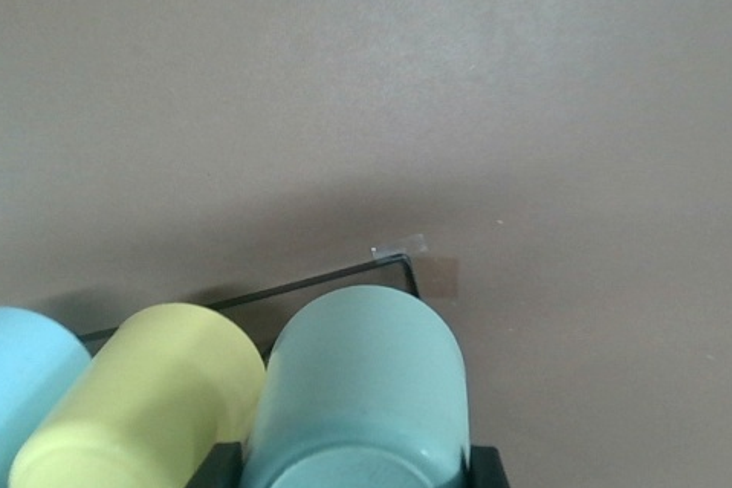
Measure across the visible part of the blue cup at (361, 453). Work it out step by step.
Physical size: about 5.2 cm
Opposite edges: (249, 451), (466, 455)
Size in pixels = sqrt((466 - 249)^2 + (455 - 451)^2) = 217 px
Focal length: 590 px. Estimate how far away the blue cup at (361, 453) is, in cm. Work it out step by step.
Distance = focal length * physical size / size in pixels = 590 * 5.2 / 217 = 14.1 cm
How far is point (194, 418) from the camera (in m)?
0.212
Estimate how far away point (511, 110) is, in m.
0.317
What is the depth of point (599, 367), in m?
0.349
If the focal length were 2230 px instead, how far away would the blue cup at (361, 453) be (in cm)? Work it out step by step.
Distance = focal length * physical size / size in pixels = 2230 * 5.2 / 217 = 53.4 cm
